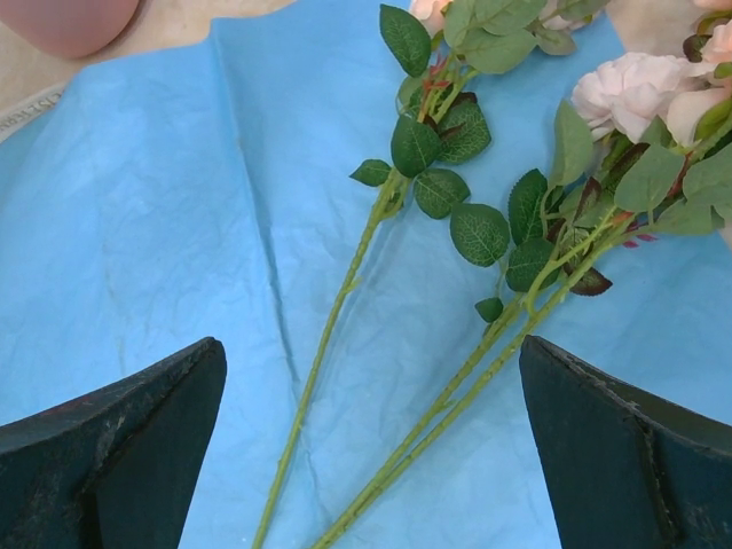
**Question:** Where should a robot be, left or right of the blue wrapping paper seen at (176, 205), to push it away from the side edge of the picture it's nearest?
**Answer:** left

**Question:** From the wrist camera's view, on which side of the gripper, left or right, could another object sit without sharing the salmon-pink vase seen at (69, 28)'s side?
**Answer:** right

